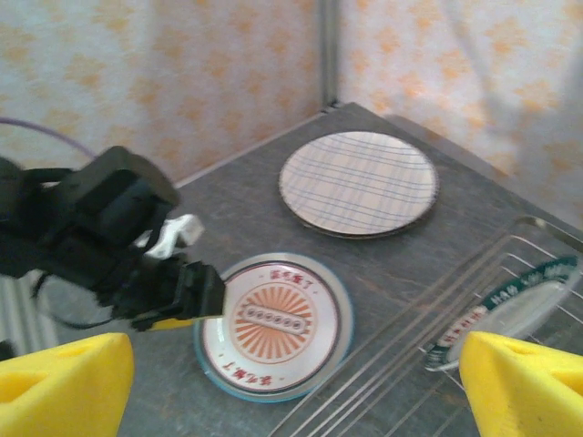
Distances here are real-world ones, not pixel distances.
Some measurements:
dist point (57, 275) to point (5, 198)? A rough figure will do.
around 70 millimetres

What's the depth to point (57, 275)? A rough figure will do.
around 272 millimetres

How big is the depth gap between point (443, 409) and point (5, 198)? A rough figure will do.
around 156 millimetres

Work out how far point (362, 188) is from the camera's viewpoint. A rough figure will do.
around 594 millimetres

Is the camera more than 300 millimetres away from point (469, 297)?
yes

